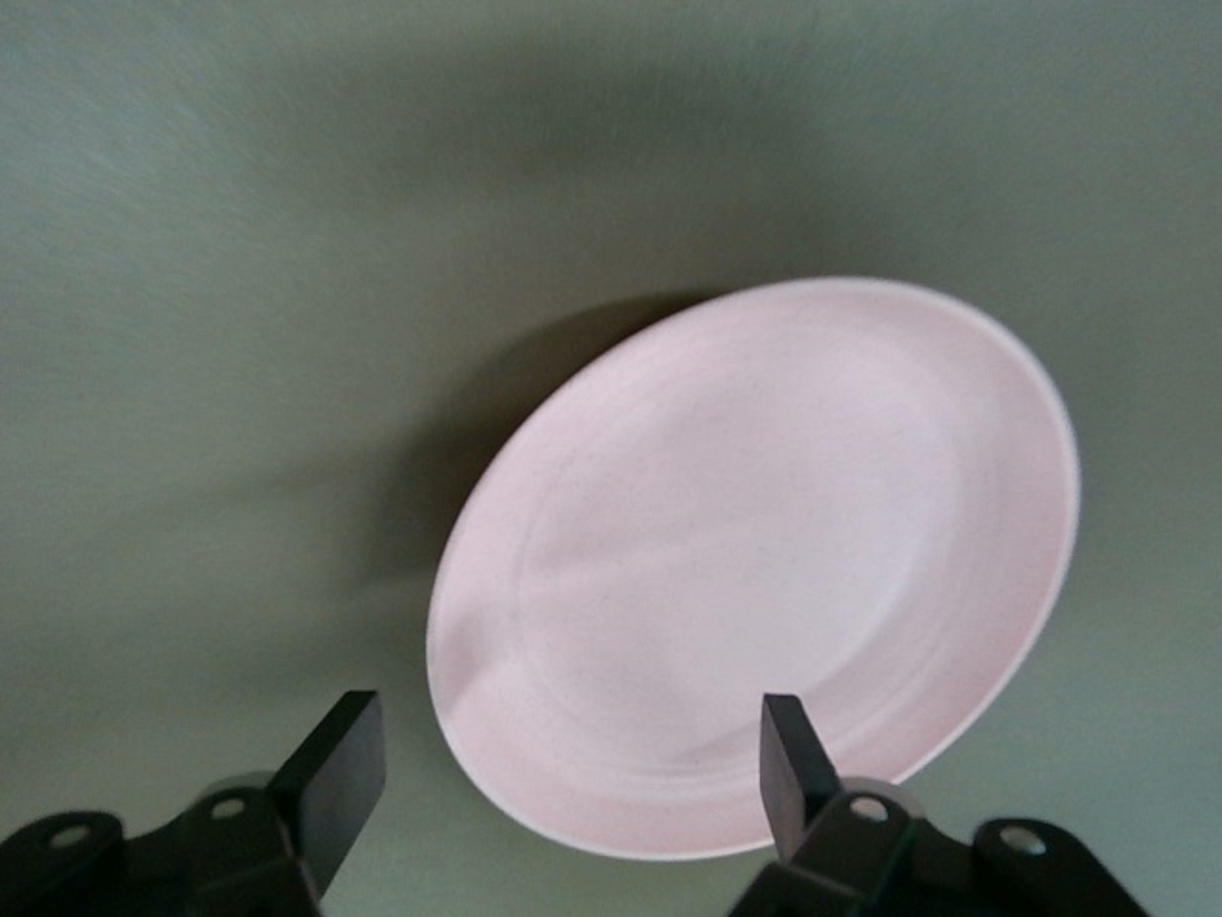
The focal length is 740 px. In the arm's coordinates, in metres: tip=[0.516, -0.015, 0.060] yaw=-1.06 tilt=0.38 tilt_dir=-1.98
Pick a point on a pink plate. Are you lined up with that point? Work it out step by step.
Pink plate: pixel (804, 491)
Spot straight below the gripper: (532, 602)
Offset right in the picture ≈ 0.088 m
Offset up in the picture ≈ 0.023 m
Picture right, in the arm's axes = (cos(yaw), sin(yaw)) = (cos(-1.06), sin(-1.06)) = (0.489, -0.872)
Picture up, in the arm's axes = (-sin(yaw), cos(yaw)) = (0.872, 0.489)
Move = offset right × picture right + offset up × picture up = 0.088 × (0.489, -0.872) + 0.023 × (0.872, 0.489) = (0.063, -0.065) m
Target = tip + move = (0.516, -0.015) + (0.063, -0.065) = (0.579, -0.080) m
Length of the move = √(0.063² + (-0.065)²) = 0.091 m
Lined up (within 0.02 m)? 0.091 ≥ 0.02, so no
